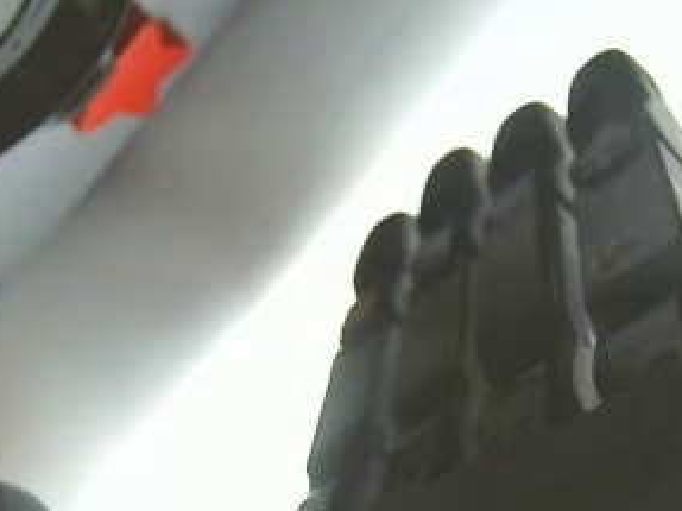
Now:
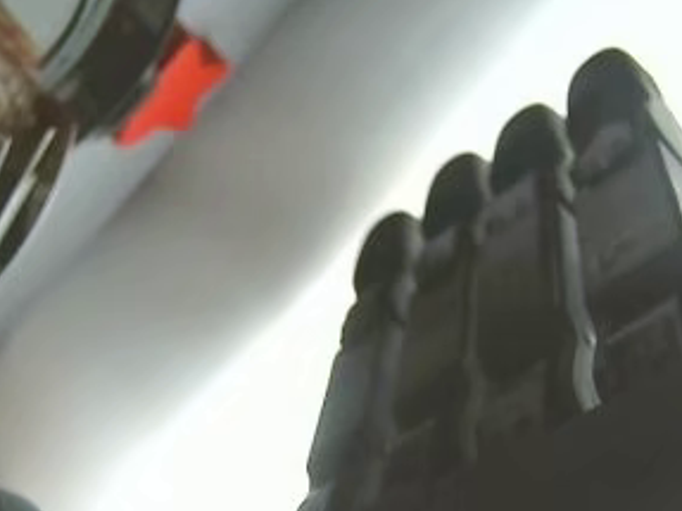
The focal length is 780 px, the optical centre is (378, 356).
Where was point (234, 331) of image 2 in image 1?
[204, 322]
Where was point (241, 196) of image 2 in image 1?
[208, 184]
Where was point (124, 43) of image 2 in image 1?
[79, 26]
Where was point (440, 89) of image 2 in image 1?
[410, 72]
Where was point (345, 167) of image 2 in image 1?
[314, 153]
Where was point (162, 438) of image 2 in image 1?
[134, 432]
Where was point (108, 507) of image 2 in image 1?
[80, 502]
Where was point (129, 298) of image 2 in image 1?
[97, 289]
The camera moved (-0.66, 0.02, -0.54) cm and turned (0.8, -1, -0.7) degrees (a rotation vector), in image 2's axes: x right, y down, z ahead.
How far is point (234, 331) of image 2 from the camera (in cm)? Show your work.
In image 1: (204, 322)
Lens distortion: small
Without the rotation = (204, 322) rotated by (-0.8, 1, 0.7) degrees = (219, 331)
Disparity in x = 219 - 234 = -15 px
Pixels from centre = 219 - 378 = -159 px
Depth = (focal length · move right - pixels from centre · move ahead) / disparity = (780 · (-0.66) - (-159) · (-0.54)) / (-15) = (-514.8 - 85.86) / (-15) = -600.66 / (-15) = 40.0 cm
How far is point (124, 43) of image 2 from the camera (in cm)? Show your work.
In image 1: (79, 26)
Lens distortion: small
Without the rotation = (79, 26) rotated by (-0.8, 1, 0.7) degrees = (100, 37)
Disparity in x = 100 - 124 = -24 px
Pixels from centre = 100 - 378 = -278 px
Depth = (focal length · move right - pixels from centre · move ahead) / disparity = (780 · (-0.66) - (-278) · (-0.54)) / (-24) = (-514.8 - 150.12) / (-24) = -664.92 / (-24) = 27.7 cm
